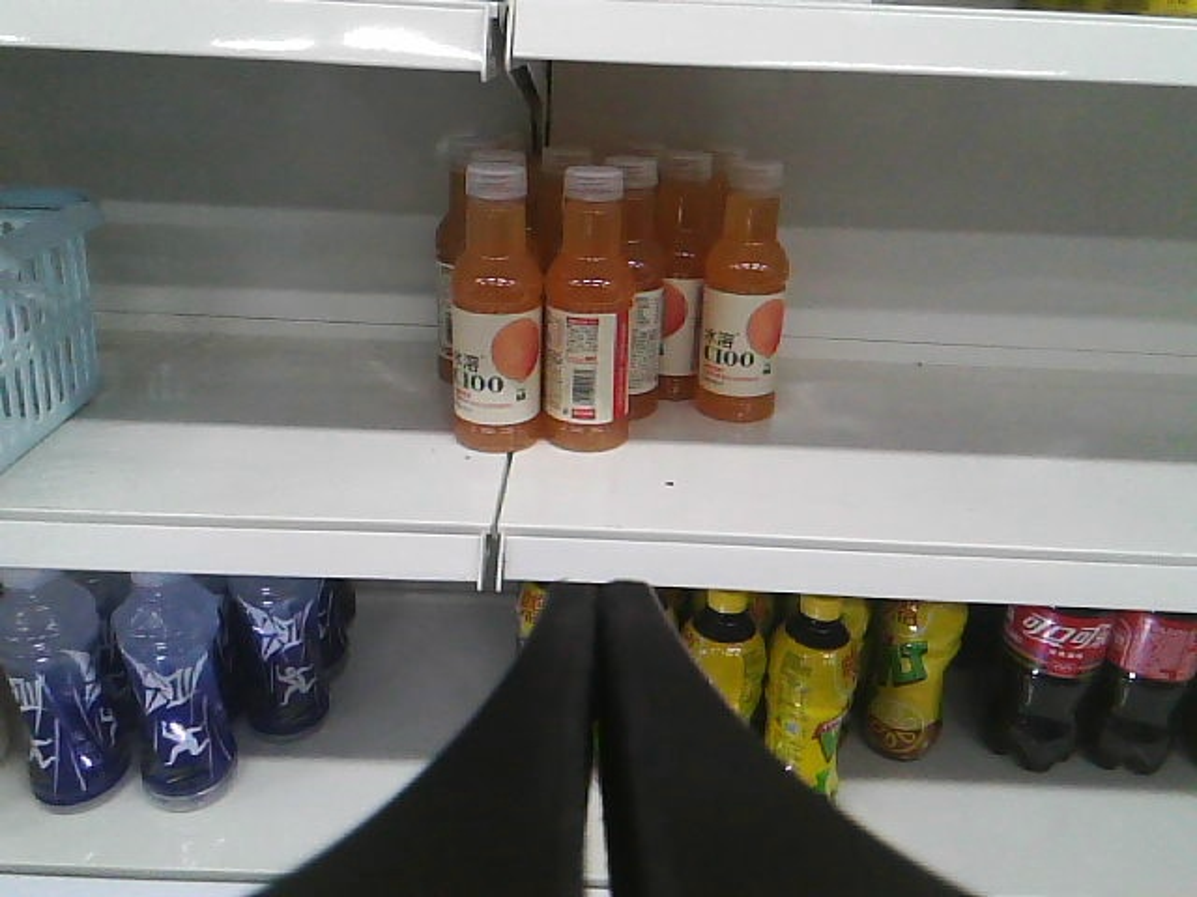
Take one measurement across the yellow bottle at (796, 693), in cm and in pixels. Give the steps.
Physical size ≈ 6.0 cm
Edges: (767, 692), (849, 697)
Apparent size = √((849 - 767)² + (697 - 692)²) = 82 px
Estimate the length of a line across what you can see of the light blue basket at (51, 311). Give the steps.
Physical size ≈ 17.7 cm
Edges: (51, 191), (51, 430)
Apparent size = 430 - 191 = 239 px
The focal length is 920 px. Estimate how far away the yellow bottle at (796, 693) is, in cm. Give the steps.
Depth = focal length · physical size / apparent size = 920 · 6.0 / 82 = 67.3 cm
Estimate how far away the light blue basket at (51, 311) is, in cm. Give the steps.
Depth = focal length · physical size / apparent size = 920 · 17.7 / 239 = 68.1 cm
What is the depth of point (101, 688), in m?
0.720
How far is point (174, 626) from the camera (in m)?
0.683
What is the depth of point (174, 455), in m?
0.641
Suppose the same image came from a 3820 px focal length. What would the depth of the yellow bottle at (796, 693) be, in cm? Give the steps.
Depth = focal length · physical size / apparent size = 3820 · 6.0 / 82 = 279.5 cm
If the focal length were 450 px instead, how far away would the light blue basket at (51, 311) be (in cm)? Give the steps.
Depth = focal length · physical size / apparent size = 450 · 17.7 / 239 = 33.3 cm
